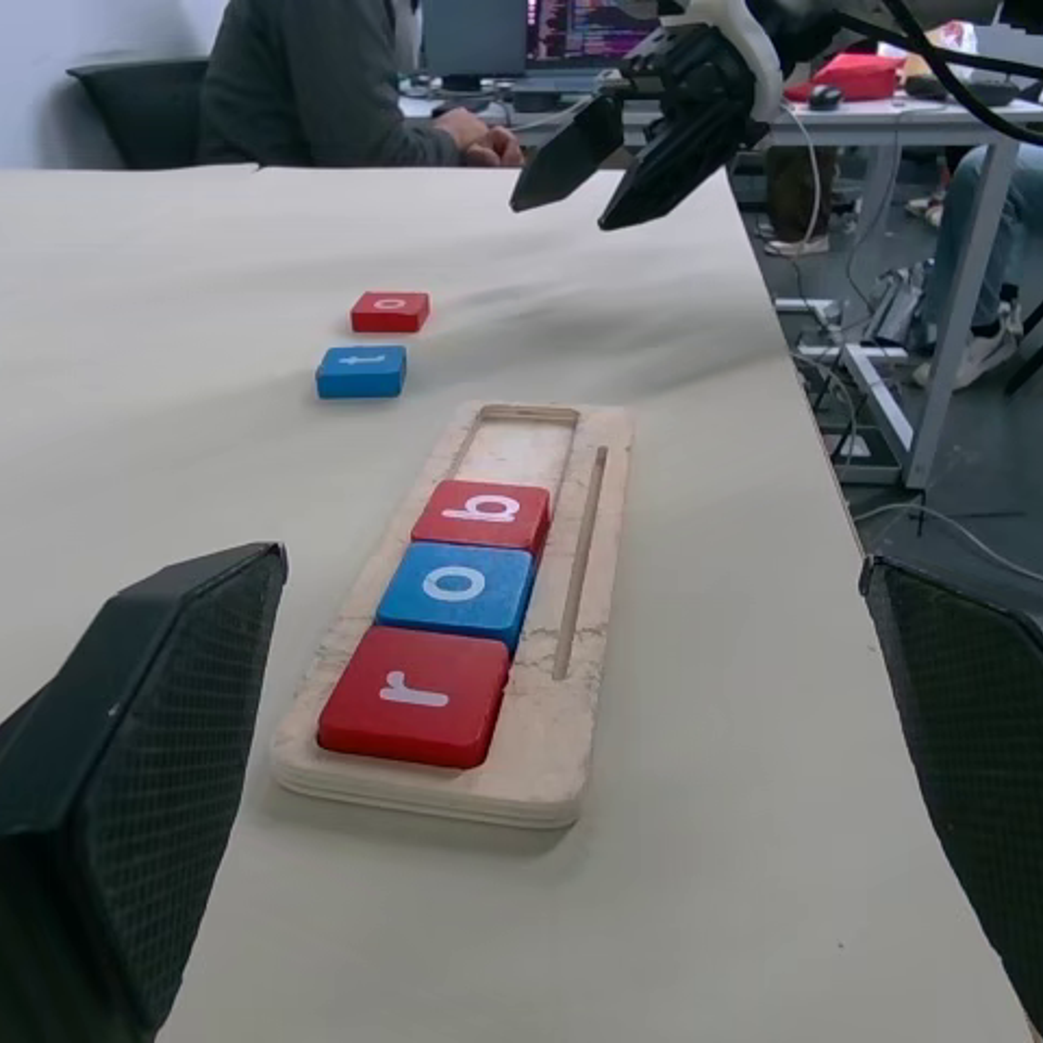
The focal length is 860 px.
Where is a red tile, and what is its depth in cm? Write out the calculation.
Position in the image: (416, 696)
Endpoints: (337, 685), (498, 708)
Span in the image = sqrt((498 - 337)^2 + (708 - 685)^2) = 163 px
Real span: about 3.0 cm
Depth = focal length * real span / span in the image = 860 * 3.0 / 163 = 15.8 cm
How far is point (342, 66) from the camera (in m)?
0.90
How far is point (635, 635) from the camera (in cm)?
18.6
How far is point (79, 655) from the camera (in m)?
0.07
